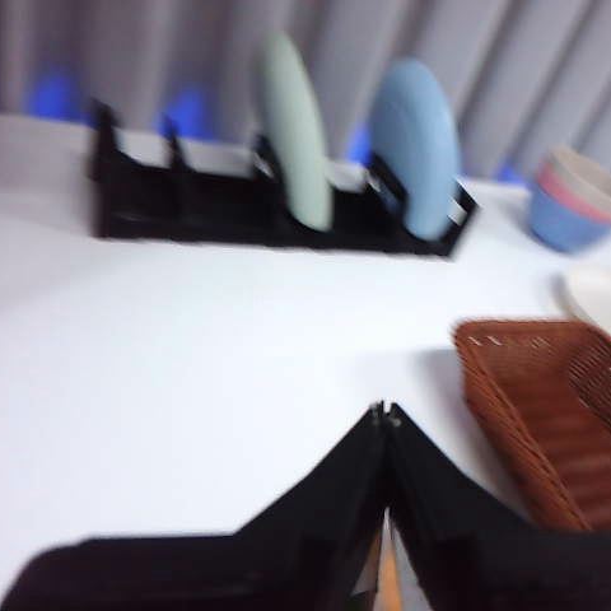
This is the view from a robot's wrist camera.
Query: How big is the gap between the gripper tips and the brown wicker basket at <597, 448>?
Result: Roughly 435 mm.
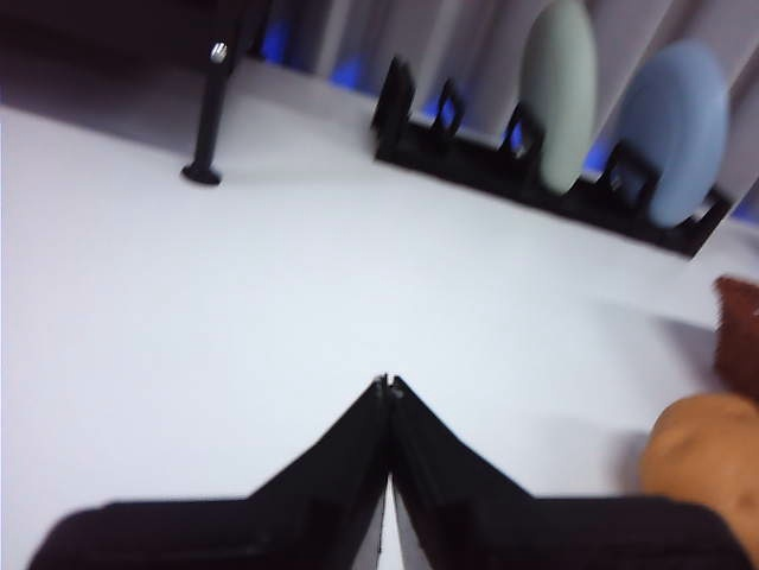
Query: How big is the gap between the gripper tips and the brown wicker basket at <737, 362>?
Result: Roughly 393 mm.
